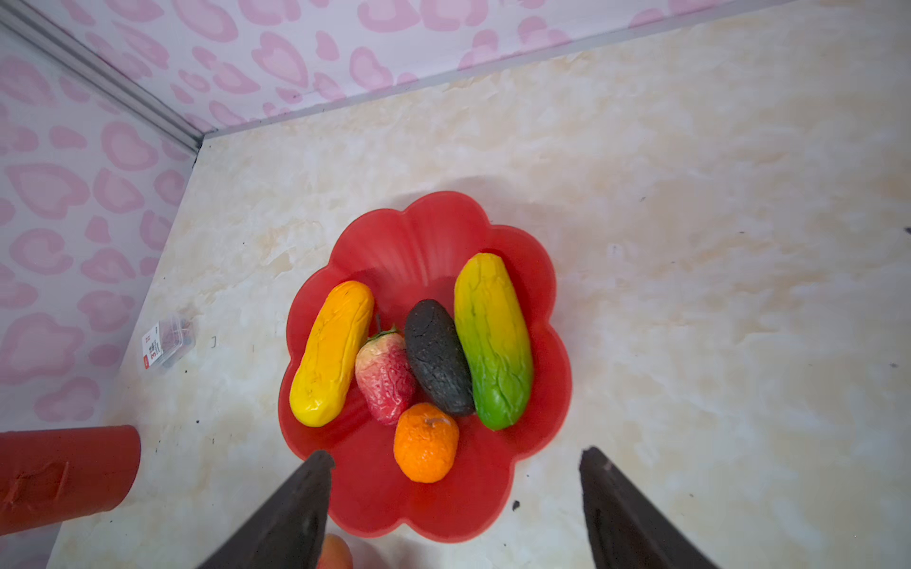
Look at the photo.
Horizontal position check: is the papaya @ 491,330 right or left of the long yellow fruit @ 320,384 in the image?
right
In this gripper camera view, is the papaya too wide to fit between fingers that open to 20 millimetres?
yes
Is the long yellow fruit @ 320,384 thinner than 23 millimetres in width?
no
